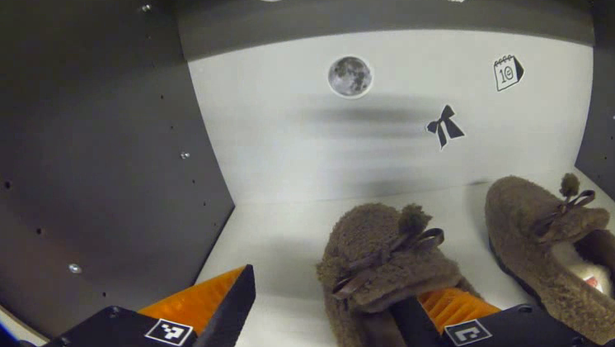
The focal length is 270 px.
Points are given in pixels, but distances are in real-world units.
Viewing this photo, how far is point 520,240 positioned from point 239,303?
0.641 feet

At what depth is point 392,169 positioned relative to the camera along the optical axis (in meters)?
0.29

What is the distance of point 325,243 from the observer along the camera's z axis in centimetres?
27.0

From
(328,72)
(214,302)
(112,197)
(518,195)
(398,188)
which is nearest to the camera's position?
(214,302)

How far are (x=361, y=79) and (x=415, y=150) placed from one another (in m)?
0.11

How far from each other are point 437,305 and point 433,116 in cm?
21.8

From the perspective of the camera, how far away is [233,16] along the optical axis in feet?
0.69

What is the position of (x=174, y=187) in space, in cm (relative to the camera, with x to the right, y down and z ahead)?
(-12.5, 1.7, 22.4)

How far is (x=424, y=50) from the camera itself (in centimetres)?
21.2

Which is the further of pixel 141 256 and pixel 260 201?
pixel 260 201

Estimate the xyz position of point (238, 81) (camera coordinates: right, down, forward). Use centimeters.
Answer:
(-7.3, -10.6, 25.0)

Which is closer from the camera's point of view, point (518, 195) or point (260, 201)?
point (518, 195)

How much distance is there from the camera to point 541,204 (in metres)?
0.14

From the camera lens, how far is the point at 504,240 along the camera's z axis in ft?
0.55

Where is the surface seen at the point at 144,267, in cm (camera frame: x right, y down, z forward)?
(-12.8, 8.4, 16.6)

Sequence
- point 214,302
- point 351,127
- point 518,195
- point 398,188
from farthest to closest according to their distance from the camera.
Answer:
1. point 398,188
2. point 351,127
3. point 518,195
4. point 214,302

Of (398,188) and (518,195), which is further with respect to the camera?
(398,188)

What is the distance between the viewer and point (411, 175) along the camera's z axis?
0.955 feet

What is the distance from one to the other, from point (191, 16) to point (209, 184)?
0.21 metres

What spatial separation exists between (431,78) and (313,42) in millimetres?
124

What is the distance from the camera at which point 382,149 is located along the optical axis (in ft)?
0.91

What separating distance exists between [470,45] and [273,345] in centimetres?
36.0

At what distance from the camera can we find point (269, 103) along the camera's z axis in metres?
0.26
